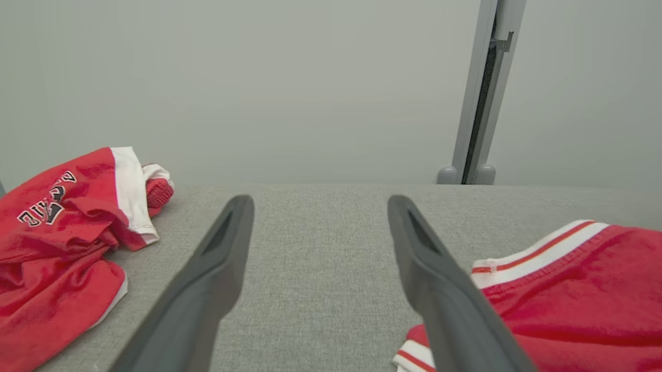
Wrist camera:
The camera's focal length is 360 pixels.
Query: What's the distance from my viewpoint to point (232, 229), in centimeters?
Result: The camera is 8.8 centimeters from point (232, 229).
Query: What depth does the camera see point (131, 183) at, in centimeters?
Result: It's 33.1 centimeters away.
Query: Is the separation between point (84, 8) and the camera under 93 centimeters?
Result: Yes
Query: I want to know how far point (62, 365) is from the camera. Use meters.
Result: About 0.205 meters.
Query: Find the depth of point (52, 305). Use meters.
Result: It's 0.216 meters away.
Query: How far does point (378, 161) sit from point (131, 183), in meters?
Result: Just about 0.487 meters.
